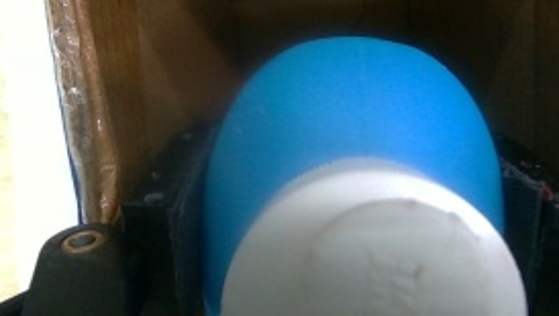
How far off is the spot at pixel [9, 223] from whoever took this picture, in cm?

27.8 centimeters, roughly.

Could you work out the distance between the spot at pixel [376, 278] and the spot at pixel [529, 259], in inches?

Roughly 1.3 inches.

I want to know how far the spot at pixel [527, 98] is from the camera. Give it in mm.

I'd estimate 89 millimeters.

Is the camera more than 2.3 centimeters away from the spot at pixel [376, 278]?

Yes.

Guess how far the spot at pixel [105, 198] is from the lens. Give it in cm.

Close to 7.0 centimeters.

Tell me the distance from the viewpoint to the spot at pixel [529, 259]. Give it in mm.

Its depth is about 73 millimeters.

